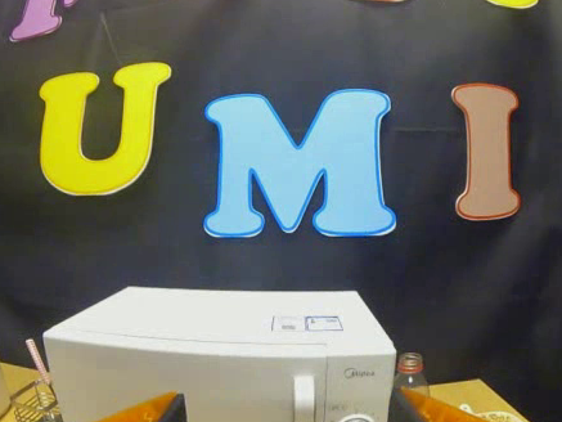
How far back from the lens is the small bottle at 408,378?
Approximately 42.6 cm

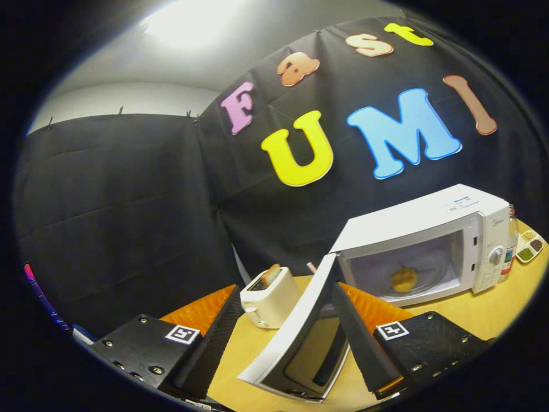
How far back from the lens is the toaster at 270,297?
Approximately 44.6 cm

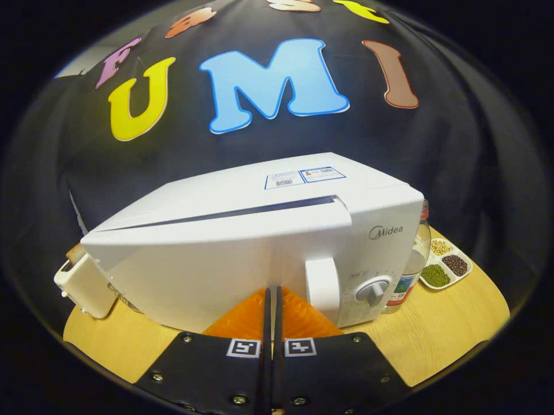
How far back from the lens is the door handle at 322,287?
Approximately 11.5 cm

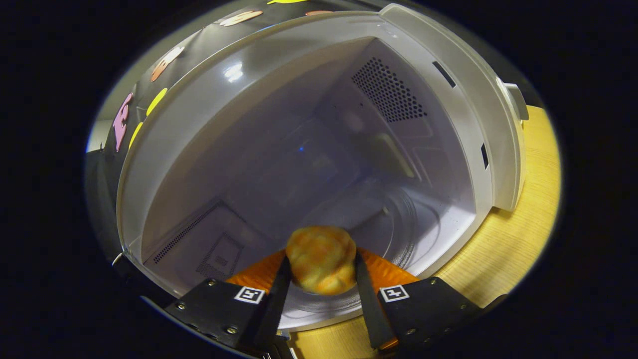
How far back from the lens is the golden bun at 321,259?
Approximately 10.5 cm

